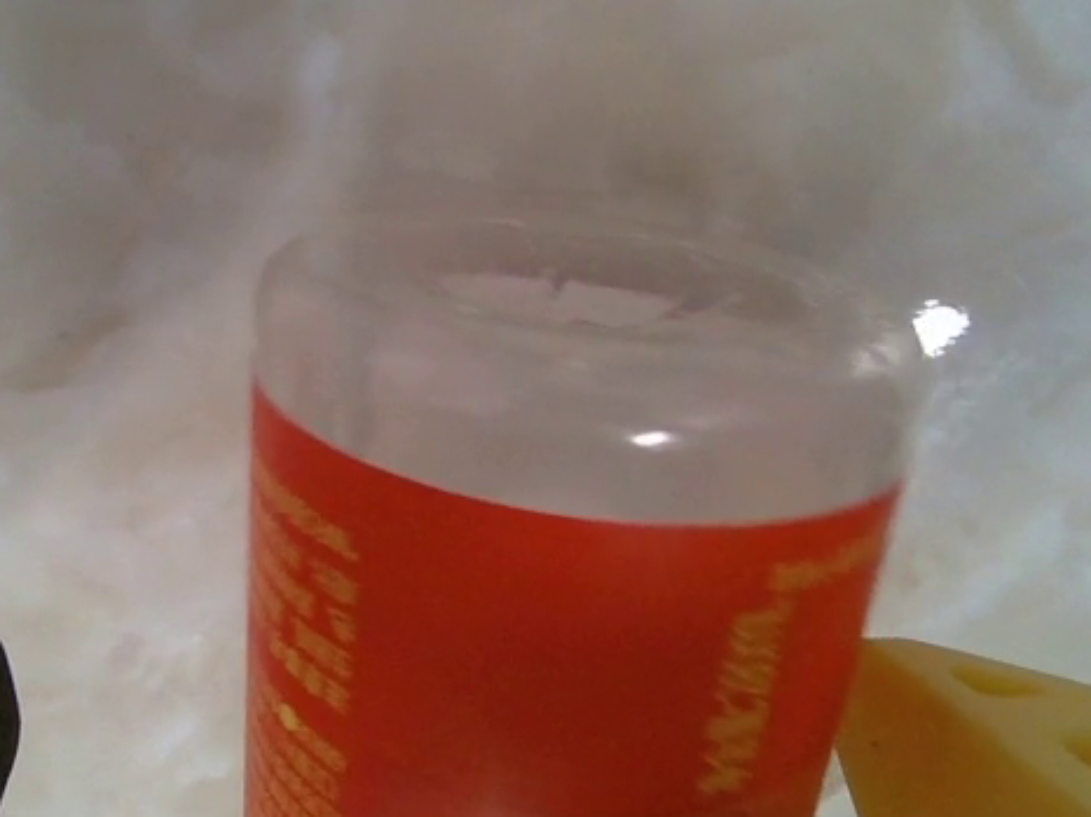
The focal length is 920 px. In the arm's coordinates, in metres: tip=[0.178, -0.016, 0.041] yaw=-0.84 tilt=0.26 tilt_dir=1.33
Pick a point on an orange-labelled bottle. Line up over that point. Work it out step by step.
Orange-labelled bottle: at (572, 668)
Going straight down, the gripper lands at: (425, 685)
Offset right in the picture: about 0.014 m
Offset up in the picture: about 0.016 m
Picture right, in the arm's axes = (cos(yaw), sin(yaw)) = (cos(-0.84), sin(-0.84)) = (0.667, -0.745)
Picture up, in the arm's axes = (-sin(yaw), cos(yaw)) = (0.745, 0.667)
Move = offset right * picture right + offset up * picture up = 0.014 * (0.667, -0.745) + 0.016 * (0.745, 0.667) = (0.021, 0.000) m
New position = tip + move = (0.178, -0.016) + (0.021, 0.000) = (0.199, -0.016) m
Length of the move = sqrt(0.021^2 + 0.000^2) = 0.021 m
Lined up before moving (within 0.02 m)? 0.021 >= 0.02, so no
